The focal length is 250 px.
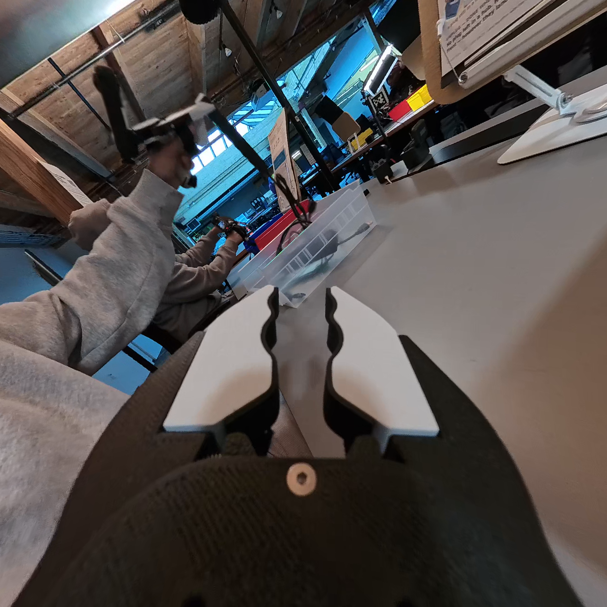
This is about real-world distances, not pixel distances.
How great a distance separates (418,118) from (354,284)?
2312 mm

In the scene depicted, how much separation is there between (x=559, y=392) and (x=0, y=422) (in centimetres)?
40.5

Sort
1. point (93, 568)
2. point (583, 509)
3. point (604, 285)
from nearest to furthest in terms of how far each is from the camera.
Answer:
1. point (93, 568)
2. point (583, 509)
3. point (604, 285)

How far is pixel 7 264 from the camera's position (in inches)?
148.77

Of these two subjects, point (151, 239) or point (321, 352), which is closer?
point (321, 352)

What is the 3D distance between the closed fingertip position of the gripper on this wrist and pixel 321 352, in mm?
198

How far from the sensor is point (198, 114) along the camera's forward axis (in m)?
0.45

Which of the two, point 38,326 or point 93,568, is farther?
point 38,326

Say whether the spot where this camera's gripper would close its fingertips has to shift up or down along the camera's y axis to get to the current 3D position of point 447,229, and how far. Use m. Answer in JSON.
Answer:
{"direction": "up", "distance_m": 0.097}

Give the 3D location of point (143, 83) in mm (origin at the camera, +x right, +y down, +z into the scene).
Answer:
(-2531, -3471, 4025)

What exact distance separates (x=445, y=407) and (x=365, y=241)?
499 mm

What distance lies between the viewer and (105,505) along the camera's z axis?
0.05 metres

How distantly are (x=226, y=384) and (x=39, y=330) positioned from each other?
0.44 m

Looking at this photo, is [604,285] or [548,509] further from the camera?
[604,285]

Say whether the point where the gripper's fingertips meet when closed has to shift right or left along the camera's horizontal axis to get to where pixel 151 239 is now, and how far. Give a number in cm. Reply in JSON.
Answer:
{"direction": "left", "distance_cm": 28.6}

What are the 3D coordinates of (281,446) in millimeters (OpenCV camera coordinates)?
(-22, 141, 252)

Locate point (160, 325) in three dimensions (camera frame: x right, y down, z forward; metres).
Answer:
(-0.631, 0.099, 1.126)

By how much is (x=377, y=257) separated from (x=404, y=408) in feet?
1.31

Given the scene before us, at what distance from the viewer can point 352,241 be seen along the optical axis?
54.3 centimetres

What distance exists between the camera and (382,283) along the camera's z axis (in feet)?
1.19

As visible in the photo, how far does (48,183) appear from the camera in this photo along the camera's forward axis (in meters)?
1.52

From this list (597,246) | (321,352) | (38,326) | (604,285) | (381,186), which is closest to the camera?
(604,285)

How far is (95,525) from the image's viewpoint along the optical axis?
4.7 centimetres

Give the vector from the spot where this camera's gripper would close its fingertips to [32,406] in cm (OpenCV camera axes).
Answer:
(-26.1, 10.6, 10.0)

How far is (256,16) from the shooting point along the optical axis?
420.4cm

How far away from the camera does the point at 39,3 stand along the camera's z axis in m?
1.54

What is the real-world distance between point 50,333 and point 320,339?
38.1 cm
